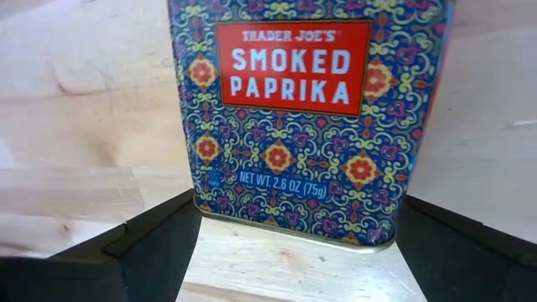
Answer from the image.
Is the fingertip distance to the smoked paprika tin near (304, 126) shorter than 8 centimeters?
Yes.
